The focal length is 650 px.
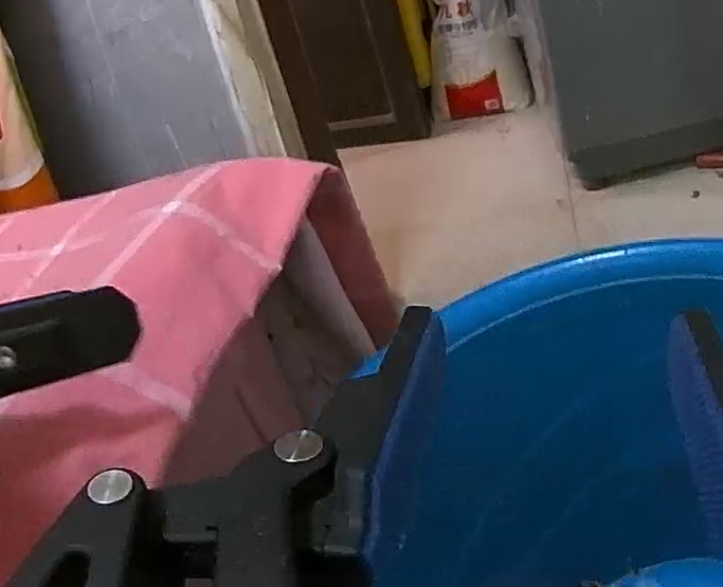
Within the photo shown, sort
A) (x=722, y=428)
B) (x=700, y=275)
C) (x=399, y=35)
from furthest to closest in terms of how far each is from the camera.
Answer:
(x=399, y=35) > (x=700, y=275) > (x=722, y=428)

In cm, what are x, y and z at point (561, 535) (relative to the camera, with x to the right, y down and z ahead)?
(12.1, 16.6, 40.0)

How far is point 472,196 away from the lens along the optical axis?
1.301 meters

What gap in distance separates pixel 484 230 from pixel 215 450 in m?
1.006

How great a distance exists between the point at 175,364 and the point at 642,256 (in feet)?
0.738

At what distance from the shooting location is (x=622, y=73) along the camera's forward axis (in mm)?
993

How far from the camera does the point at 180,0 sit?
27.78 inches

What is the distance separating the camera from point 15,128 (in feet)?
2.143

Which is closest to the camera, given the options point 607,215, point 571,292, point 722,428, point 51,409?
point 722,428

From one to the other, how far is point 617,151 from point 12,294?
1.032 meters

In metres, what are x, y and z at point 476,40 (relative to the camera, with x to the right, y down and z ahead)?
(0.271, -0.619, 1.497)

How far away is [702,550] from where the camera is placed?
15.74 inches

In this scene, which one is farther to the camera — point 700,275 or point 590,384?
point 590,384

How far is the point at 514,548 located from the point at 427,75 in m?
1.433

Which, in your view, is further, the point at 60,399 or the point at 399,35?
the point at 399,35

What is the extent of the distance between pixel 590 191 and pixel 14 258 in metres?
1.025

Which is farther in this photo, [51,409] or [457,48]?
[457,48]

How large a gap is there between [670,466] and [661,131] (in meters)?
0.860

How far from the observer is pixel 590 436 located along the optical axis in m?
0.367

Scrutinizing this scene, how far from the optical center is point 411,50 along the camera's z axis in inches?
62.04

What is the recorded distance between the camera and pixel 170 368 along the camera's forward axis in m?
0.235

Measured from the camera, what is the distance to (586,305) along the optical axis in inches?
12.69

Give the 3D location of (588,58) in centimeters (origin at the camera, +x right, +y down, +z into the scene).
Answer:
(37.2, -39.1, 98.9)
